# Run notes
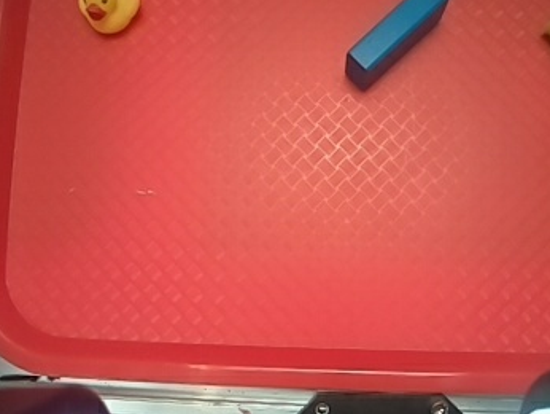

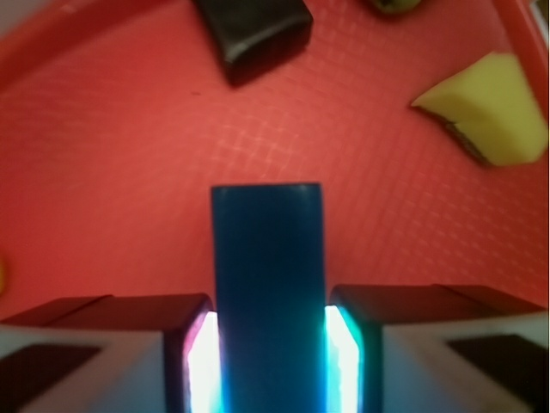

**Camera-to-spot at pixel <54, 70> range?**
about 13.0 cm

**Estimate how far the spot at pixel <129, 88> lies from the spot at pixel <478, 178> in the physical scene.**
about 19.0 cm

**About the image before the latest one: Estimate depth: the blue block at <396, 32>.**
about 26.3 cm

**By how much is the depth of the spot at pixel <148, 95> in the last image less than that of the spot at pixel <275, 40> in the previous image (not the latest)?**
16.5 cm

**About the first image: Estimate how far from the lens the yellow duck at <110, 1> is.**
about 29.2 cm

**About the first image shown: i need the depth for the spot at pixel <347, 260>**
about 27.8 cm

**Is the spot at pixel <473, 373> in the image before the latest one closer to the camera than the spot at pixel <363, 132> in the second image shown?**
no

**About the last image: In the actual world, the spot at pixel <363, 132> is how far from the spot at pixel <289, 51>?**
about 5.4 cm

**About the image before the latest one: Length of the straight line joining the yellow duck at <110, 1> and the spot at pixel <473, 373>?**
about 27.6 cm

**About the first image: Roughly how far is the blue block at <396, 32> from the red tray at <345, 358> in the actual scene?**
about 16.8 cm

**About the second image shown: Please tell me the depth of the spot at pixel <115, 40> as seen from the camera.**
about 13.0 cm

